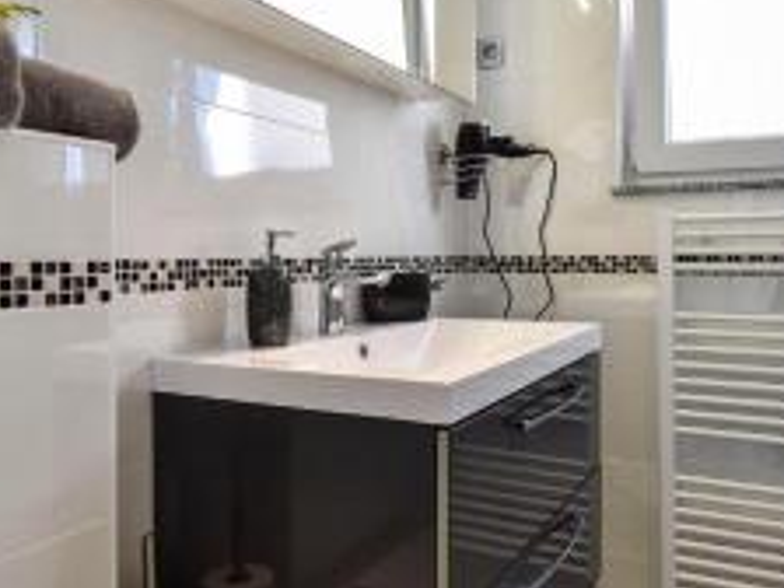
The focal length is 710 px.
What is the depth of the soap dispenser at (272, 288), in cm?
126.2
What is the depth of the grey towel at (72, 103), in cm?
78.2
